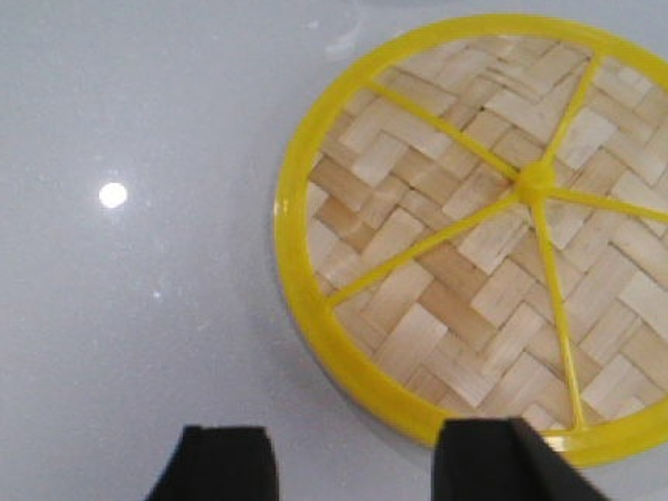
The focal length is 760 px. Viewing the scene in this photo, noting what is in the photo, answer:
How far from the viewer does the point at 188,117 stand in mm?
386

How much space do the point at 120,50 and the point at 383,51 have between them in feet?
0.454

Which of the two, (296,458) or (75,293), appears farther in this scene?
(75,293)

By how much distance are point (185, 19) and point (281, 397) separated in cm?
21.1

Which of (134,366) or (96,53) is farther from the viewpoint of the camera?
(96,53)

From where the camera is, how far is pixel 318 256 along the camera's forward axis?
0.331m

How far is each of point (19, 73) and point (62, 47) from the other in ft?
0.085

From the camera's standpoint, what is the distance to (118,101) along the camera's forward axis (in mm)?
390

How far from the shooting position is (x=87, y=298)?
34.8 centimetres

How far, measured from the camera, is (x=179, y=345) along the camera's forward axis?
33.9 centimetres

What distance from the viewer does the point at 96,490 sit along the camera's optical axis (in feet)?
1.033

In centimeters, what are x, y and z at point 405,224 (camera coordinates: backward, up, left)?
(-32.4, 1.1, -3.0)

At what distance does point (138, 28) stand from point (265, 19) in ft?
0.219

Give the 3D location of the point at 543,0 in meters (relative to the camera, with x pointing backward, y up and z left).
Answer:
(-0.411, 0.132, -0.111)

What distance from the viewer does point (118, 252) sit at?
0.357 m

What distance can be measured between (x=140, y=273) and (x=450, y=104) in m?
0.161

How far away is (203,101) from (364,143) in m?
0.094

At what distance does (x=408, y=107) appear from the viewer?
0.350 meters

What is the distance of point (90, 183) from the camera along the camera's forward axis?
37.2 centimetres

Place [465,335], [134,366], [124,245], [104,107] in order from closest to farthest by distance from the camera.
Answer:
[465,335]
[134,366]
[124,245]
[104,107]

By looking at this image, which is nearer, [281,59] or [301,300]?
[301,300]

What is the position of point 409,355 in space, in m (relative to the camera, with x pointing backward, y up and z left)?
(-0.309, -0.043, -0.031)

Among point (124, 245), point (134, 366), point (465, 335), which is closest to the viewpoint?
point (465, 335)
